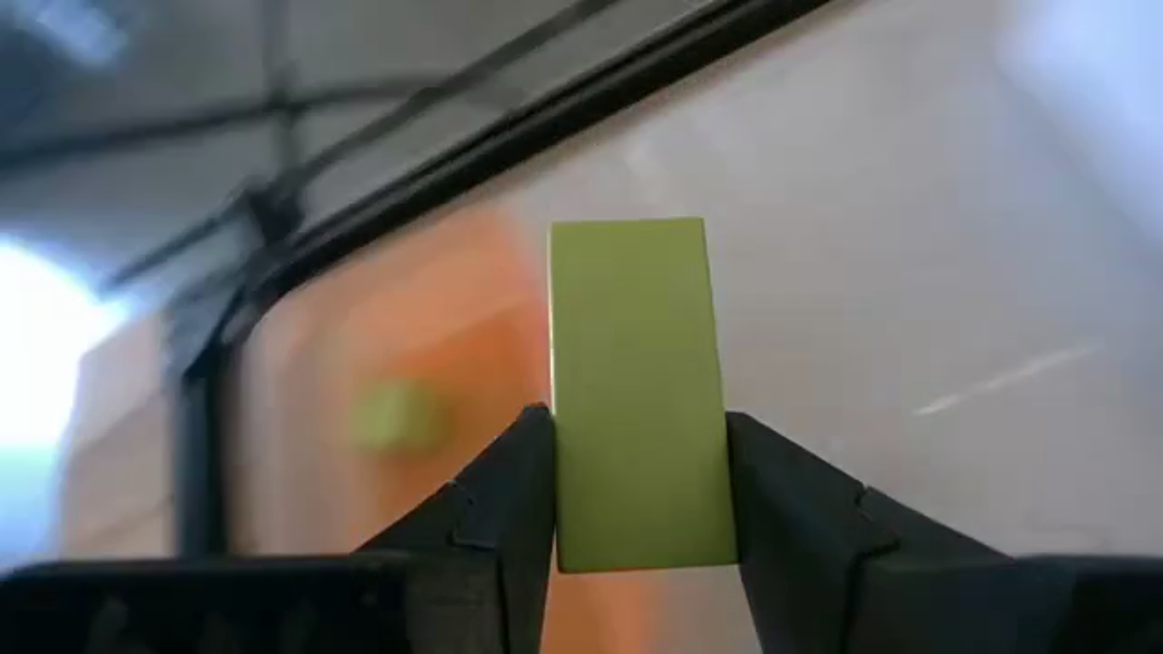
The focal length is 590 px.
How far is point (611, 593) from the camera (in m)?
0.241
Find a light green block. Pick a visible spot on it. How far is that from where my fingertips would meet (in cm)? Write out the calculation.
Where the fingertips would meet: at (641, 435), depth ≈ 11.0 cm
Light green block: at (644, 478), depth ≈ 9.6 cm
Forward = object depth - fingertip depth = 9.6 - 11.0 = -1.4 cm
Right of the fingertips ≈ -0.1 cm
Down from the fingertips ≈ 0.5 cm
Distance = √(forward² + right² + down²) = √((-1.4)² + (-0.1)² + 0.5²) = 1.5 cm
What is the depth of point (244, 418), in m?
0.328
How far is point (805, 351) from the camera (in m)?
0.252
